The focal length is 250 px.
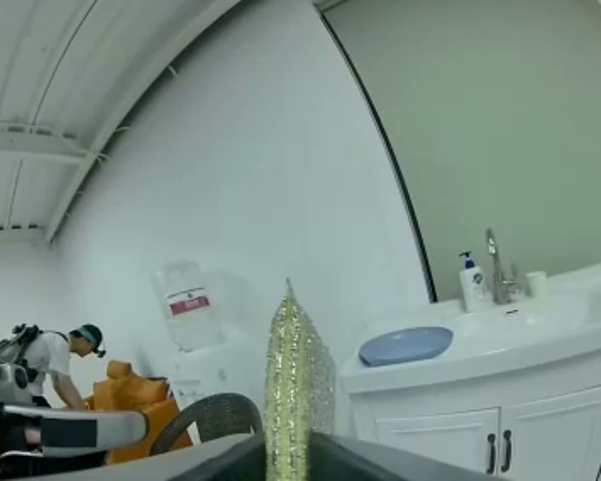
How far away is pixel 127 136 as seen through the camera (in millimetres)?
1872

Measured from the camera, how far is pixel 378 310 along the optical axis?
98.2 cm

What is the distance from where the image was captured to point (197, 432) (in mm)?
833

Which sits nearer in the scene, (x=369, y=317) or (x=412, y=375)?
(x=412, y=375)

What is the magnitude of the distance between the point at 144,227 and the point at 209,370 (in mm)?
1183

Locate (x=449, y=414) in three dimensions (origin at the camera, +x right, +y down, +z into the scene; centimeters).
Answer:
(33.8, 36.2, 42.7)

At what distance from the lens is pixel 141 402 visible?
1360 millimetres

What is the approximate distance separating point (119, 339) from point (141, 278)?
0.78 m

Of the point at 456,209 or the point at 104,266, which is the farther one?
the point at 104,266

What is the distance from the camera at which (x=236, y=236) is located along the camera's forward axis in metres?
1.31

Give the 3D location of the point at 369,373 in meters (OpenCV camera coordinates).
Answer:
(0.153, 0.279, 0.485)

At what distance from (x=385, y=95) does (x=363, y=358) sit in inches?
45.93

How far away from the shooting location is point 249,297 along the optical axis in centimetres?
125.8

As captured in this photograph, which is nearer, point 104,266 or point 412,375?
point 412,375

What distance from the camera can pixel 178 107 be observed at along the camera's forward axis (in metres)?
1.59

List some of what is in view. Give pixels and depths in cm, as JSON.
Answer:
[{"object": "plate", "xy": [405, 346], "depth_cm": 65.5}, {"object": "scrubber", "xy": [290, 364], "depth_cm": 8.7}]

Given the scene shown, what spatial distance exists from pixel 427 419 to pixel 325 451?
1.867ft

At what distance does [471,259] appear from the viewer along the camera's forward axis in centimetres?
78.3
